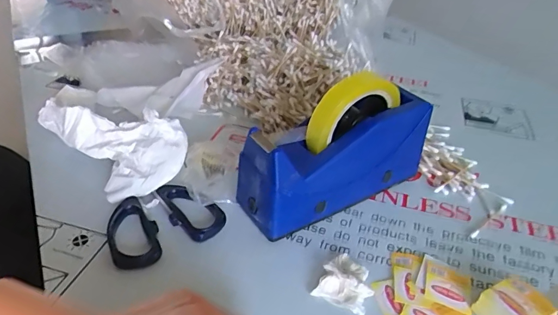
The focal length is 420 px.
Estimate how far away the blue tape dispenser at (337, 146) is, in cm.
41.9
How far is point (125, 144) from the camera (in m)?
0.450
